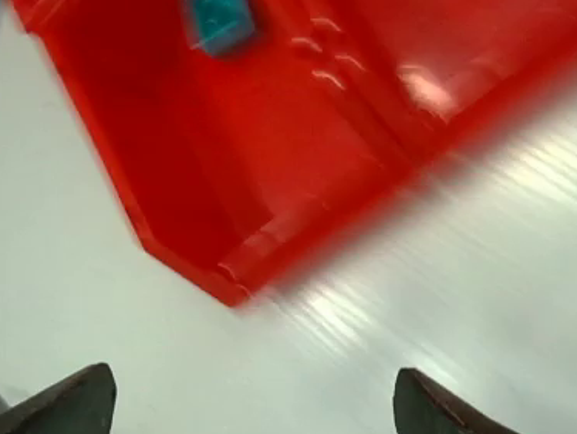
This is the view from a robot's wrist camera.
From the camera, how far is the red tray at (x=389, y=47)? Approx. 30.2 cm
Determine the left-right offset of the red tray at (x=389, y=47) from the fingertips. 6.2 cm right
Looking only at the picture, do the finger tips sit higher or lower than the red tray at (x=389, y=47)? Lower
